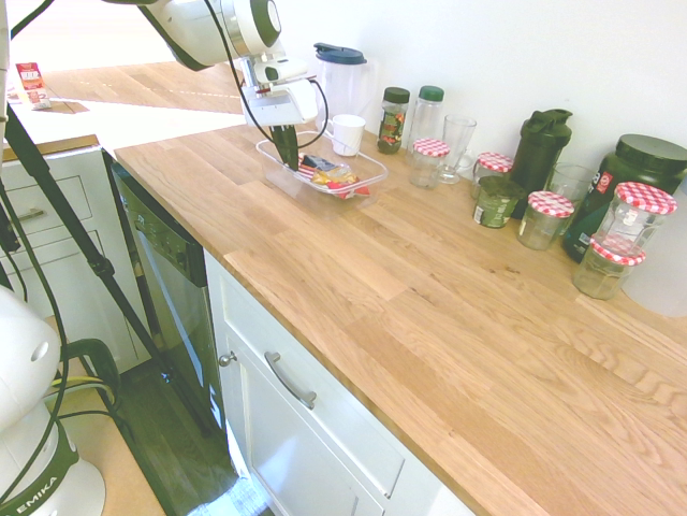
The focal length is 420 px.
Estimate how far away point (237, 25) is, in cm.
63.5
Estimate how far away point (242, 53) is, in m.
0.678
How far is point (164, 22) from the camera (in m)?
0.579
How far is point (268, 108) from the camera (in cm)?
80.7
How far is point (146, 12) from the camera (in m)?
0.551
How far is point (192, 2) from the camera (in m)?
0.641
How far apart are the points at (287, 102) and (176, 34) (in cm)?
20.8
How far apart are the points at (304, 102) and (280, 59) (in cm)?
9.2
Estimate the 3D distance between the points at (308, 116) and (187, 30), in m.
0.230
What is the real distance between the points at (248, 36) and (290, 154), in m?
0.243
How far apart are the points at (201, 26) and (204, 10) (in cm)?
2.3
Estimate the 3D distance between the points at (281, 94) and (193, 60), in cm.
15.8
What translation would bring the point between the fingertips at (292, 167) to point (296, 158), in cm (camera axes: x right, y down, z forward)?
1.0, -1.5, -1.1
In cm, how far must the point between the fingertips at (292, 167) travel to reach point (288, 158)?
2.6
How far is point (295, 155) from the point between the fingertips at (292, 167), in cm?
2.8
